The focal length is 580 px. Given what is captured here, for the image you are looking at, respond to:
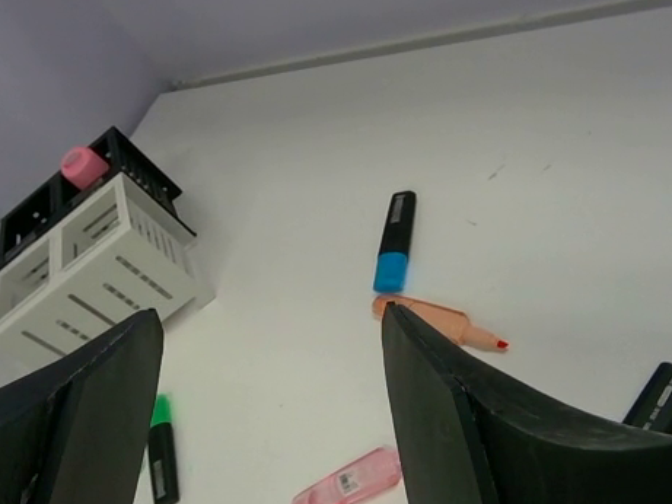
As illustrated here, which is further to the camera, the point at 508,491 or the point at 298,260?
the point at 298,260

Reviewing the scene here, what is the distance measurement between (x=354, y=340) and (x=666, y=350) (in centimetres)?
22.2

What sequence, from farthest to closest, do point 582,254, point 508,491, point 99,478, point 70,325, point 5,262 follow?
point 5,262
point 70,325
point 582,254
point 99,478
point 508,491

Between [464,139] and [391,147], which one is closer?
[464,139]

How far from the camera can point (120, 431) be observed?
0.360ft

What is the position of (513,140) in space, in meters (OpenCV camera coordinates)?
(0.157, -0.099, 0.524)

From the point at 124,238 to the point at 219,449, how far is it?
0.682 ft

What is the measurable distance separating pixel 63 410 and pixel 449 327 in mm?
376

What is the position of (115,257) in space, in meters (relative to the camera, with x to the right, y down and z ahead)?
(-0.207, 0.005, 0.528)

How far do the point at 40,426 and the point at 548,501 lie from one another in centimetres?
6.5

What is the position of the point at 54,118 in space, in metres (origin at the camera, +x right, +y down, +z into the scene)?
(-0.430, -0.204, 0.845)

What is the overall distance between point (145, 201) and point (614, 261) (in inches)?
17.55

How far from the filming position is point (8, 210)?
801 mm

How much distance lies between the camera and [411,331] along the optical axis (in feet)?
0.41

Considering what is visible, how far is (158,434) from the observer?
1.685ft

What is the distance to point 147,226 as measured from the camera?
0.56m

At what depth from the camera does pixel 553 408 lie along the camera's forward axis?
84mm

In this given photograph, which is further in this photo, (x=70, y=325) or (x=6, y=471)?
(x=70, y=325)

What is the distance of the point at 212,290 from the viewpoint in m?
0.61

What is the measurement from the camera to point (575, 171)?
0.47 meters

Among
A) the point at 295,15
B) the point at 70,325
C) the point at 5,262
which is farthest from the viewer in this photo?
the point at 295,15

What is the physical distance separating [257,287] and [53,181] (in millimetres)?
294

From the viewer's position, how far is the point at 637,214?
427mm
